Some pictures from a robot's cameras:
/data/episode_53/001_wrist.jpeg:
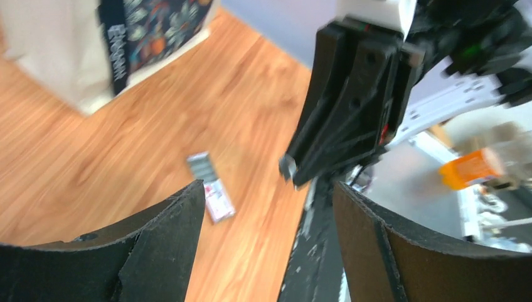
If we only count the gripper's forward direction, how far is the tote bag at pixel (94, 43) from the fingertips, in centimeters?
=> approximately 26.2 cm
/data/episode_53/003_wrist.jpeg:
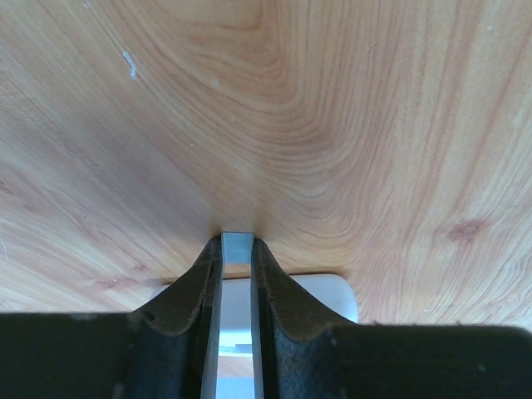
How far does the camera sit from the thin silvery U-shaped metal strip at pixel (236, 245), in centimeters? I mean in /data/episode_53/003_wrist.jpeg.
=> approximately 14.6 cm
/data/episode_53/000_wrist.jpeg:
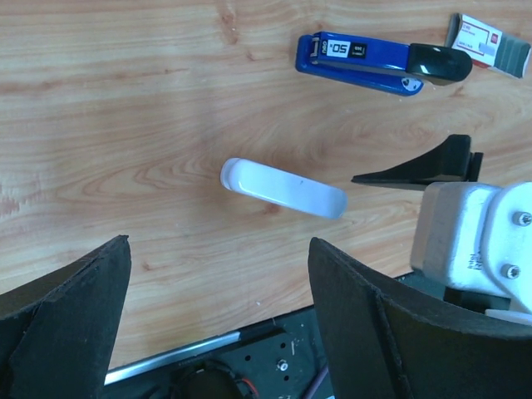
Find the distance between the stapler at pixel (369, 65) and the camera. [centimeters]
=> approximately 30.9 cm
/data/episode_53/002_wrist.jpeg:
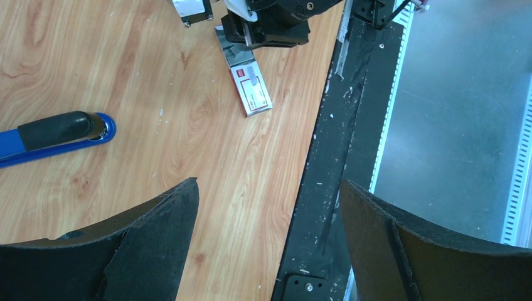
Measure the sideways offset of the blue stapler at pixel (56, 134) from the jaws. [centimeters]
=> 20.4 cm to the left
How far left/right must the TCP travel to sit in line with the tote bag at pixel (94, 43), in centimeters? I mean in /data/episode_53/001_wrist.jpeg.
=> 23.8 cm to the left
